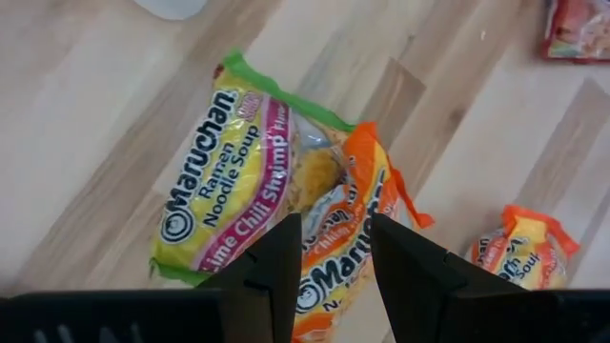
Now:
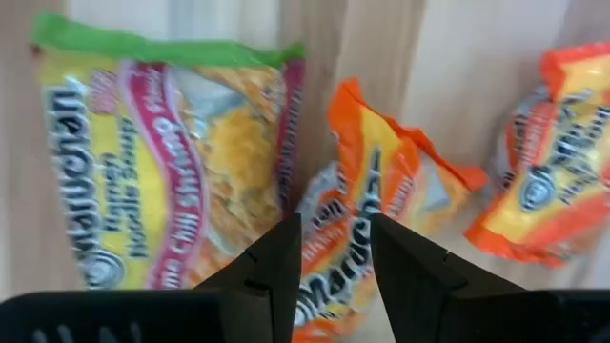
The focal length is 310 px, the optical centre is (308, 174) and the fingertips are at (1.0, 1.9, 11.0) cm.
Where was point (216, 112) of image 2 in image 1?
[313, 146]
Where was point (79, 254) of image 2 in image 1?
[172, 206]
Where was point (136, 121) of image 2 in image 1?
[262, 130]
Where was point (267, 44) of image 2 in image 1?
[351, 120]
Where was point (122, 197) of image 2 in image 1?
[224, 176]
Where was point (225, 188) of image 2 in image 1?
[295, 197]
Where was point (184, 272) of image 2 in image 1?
[234, 250]
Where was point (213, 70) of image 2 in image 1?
[315, 121]
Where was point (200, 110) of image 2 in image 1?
[304, 141]
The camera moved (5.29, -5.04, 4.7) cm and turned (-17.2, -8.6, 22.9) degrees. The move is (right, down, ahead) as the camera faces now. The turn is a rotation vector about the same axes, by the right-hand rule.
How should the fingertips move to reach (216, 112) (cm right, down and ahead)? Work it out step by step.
Same point in image 1: (313, 146)
Lens distortion: small
Without the rotation = (313, 146) rotated by (17.2, 8.6, -22.9) degrees = (329, 39)
Shift in x = 329 - 216 = 113 px
Pixels from centre = 329 - 308 = 21 px
Depth = (focal length × move right - pixels from centre × move ahead) / shift = (310 × 5.29 - 21 × 4.7) / 113 = (1639.9 - 98.7) / 113 = 1541.2 / 113 = 13.6 cm
Right of the camera = (x - centre x) × depth / focal length = (216 - 308) × 13.6 / 310 = -4.0 cm
Down from the camera = (y - centre y) × depth / focal length = (112 - 174) × 13.6 / 310 = -2.7 cm
From the fingertips = (right, down, depth) - fingertips = (-4.0, -2.7, 13.6) - (1.0, 1.9, 11.0) = (-5.0, -4.6, 2.6) cm
If I closed now, would that point be between the fingertips? no
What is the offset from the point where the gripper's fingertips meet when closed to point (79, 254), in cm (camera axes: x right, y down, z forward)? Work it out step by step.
Same point in image 1: (172, 206)
Lens distortion: small
Without the rotation = (172, 206) rotated by (17.2, 8.6, -22.9) degrees = (228, 154)
Shift in x = 228 - 79 = 149 px
Pixels from centre = 228 - 308 = -80 px
Depth = (focal length × move right - pixels from centre × move ahead) / shift = (310 × 5.29 - (-80) × 4.7) / 149 = (1639.9 - (-376)) / 149 = 2015.9 / 149 = 13.5 cm
Right of the camera ≈ -10.1 cm
Down from the camera ≈ 3.6 cm
From the fingertips = (right, down, depth) - fingertips = (-10.1, 3.6, 13.5) - (1.0, 1.9, 11.0) = (-11.1, 1.7, 2.5) cm
If I closed now, would that point be between the fingertips? no
